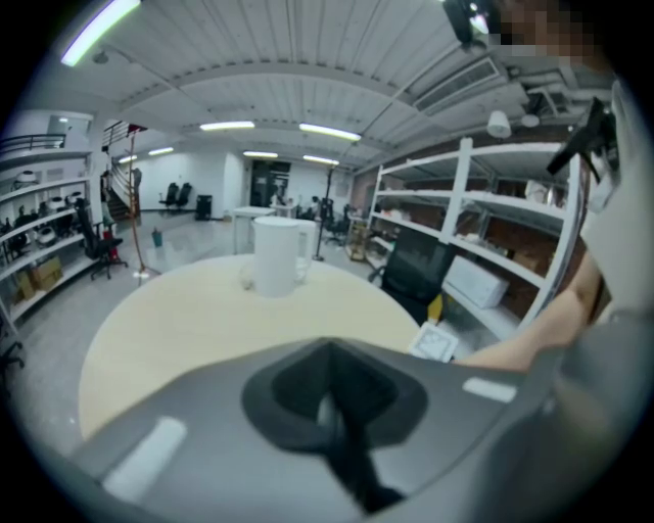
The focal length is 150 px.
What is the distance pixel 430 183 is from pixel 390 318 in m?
2.67

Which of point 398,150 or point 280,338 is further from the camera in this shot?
point 398,150

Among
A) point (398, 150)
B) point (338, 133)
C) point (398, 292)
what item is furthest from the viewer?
point (398, 150)

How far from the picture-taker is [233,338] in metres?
0.32

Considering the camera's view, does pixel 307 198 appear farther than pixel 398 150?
Yes

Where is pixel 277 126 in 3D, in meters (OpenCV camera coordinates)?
(-1.215, -3.214, 2.851)

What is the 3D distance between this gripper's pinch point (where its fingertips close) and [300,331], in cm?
31.4

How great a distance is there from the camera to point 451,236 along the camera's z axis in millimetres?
1217

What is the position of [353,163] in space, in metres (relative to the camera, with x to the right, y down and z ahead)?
(0.825, -3.326, 4.696)

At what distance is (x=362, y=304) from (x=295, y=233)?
13.22 inches

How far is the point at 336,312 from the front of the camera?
0.48m

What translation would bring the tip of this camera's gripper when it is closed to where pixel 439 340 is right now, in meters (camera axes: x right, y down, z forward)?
(0.163, 0.069, 0.081)

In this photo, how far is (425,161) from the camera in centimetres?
157.8

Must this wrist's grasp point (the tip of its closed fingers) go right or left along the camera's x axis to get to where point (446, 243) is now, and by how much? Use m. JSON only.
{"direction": "right", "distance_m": 1.078}

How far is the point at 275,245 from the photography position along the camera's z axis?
0.44 m

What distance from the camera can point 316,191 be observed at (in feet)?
16.90

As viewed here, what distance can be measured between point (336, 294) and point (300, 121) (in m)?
4.04

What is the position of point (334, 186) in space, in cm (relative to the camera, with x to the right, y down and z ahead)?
(20.2, -258.0, 496.7)

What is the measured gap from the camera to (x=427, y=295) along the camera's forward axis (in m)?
1.13

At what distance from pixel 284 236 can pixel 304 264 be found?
0.15 metres

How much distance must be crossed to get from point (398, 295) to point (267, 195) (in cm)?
560.8

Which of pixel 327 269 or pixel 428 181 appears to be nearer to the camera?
pixel 327 269

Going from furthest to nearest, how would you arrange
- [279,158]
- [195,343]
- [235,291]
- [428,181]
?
[279,158] > [428,181] > [235,291] > [195,343]

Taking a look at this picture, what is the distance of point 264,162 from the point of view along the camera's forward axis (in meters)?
5.04

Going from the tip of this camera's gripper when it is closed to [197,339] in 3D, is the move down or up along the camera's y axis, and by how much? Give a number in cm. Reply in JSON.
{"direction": "down", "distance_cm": 13.4}

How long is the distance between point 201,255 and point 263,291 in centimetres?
249.4

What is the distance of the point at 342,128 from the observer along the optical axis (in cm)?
292.6
